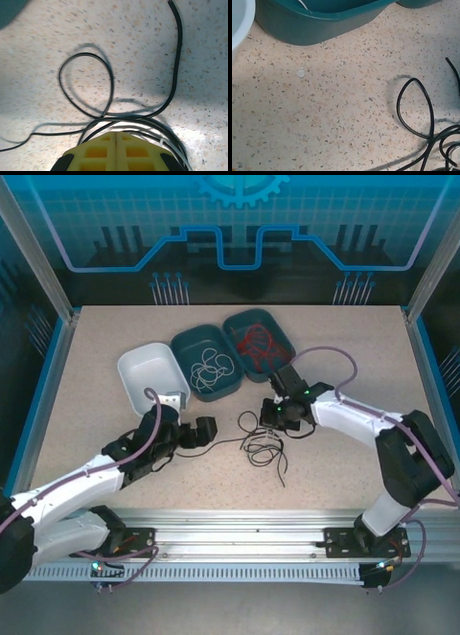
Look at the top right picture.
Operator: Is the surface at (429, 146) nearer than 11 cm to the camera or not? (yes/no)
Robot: no
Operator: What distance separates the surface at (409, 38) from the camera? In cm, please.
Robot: around 30.0 cm
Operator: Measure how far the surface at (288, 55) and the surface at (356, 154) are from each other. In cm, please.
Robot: around 10.9 cm
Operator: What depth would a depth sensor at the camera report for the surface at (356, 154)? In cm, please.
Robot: around 21.7 cm
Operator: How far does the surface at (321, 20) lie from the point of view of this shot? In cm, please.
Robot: around 17.4 cm
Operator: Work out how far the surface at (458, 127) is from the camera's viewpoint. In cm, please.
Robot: around 27.0 cm
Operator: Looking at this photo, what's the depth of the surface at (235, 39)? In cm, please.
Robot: around 14.5 cm
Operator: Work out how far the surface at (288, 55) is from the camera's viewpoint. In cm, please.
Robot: around 22.7 cm
